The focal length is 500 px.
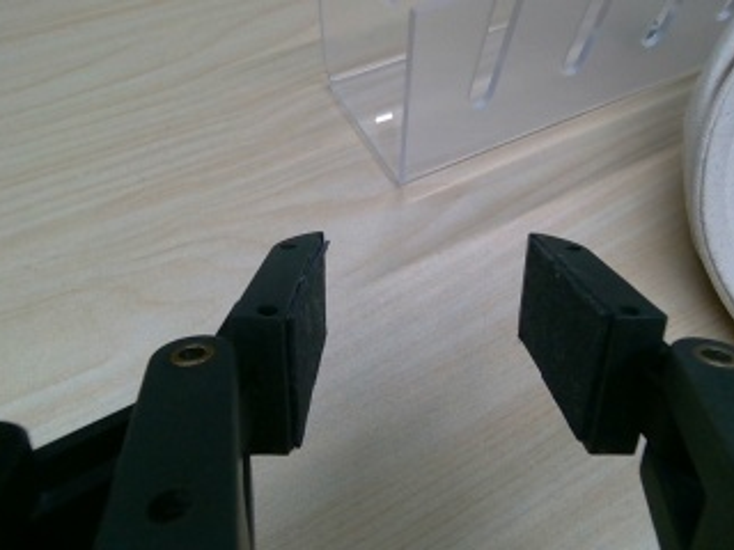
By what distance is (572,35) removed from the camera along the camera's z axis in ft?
0.52

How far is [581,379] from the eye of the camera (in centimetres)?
8.3

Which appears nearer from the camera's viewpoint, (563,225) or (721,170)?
(721,170)

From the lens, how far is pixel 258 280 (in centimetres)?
9.0

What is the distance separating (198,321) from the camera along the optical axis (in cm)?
15.5

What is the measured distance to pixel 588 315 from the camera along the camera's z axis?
8.0 cm

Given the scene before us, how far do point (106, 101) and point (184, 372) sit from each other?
0.580 feet

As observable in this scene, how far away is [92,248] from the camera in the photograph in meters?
0.17

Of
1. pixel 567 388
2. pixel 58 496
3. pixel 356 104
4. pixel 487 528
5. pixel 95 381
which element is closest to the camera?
pixel 58 496

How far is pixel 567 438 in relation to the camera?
0.14 m

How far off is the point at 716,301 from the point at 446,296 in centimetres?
9.0

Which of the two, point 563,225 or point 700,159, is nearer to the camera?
point 700,159

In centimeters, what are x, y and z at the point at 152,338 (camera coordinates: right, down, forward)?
(-6.4, 1.9, 15.2)

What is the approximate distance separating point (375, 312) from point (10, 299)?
11.3 centimetres

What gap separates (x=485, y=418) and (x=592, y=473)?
0.03 metres

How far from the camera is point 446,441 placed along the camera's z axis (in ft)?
0.45

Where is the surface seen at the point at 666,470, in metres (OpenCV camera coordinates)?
(0.043, 0.028, 0.069)

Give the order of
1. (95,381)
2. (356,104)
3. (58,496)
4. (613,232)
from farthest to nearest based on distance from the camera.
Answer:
(356,104) → (613,232) → (95,381) → (58,496)

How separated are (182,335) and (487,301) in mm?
95

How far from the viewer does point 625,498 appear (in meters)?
0.13

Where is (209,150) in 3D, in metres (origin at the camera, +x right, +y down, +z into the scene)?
(-0.059, -0.047, 0.192)

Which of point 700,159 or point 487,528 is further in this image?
point 700,159

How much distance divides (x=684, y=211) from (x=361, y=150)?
0.401 ft
